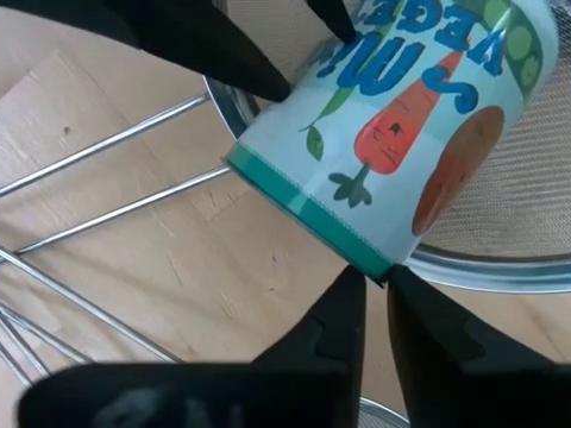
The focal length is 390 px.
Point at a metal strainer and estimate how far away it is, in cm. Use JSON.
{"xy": [552, 226], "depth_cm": 15.7}
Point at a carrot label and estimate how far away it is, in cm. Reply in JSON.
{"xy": [364, 152], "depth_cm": 8.9}
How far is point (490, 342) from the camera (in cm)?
6.1
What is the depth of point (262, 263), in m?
0.169
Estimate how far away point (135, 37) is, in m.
0.080
